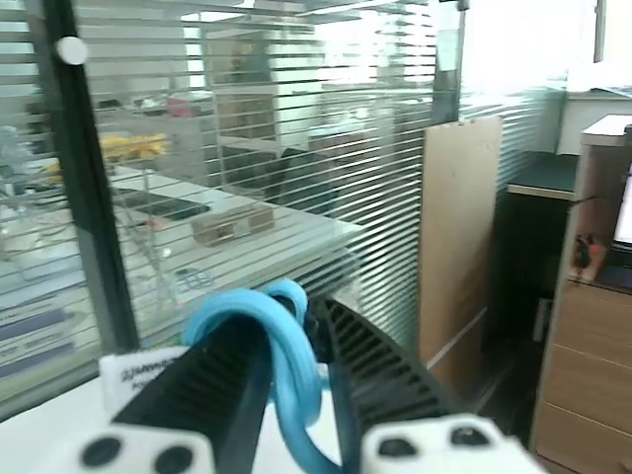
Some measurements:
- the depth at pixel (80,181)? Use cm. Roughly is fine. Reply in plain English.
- Pixel (80,181) lies at roughly 60 cm from the camera.
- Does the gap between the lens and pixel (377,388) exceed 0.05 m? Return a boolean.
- True
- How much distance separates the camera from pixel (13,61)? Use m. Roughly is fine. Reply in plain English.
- From the viewpoint of this photo, pixel (13,61) is 0.53 m away.
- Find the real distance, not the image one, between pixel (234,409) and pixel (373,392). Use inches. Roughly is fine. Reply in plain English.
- Taking depth into account, pixel (234,409) and pixel (373,392) are 1 in apart.
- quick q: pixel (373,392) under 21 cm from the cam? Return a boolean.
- True
